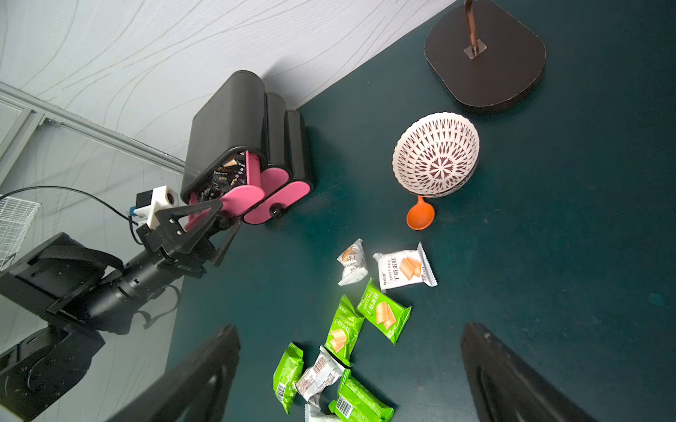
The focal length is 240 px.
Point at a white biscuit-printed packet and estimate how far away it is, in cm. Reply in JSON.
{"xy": [405, 267], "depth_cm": 33.9}
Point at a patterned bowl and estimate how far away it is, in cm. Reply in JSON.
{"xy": [435, 157], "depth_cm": 35.8}
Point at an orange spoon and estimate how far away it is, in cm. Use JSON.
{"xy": [421, 214], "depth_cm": 35.6}
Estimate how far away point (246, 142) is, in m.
0.40
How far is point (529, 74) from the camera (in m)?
0.33
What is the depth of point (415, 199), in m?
0.37
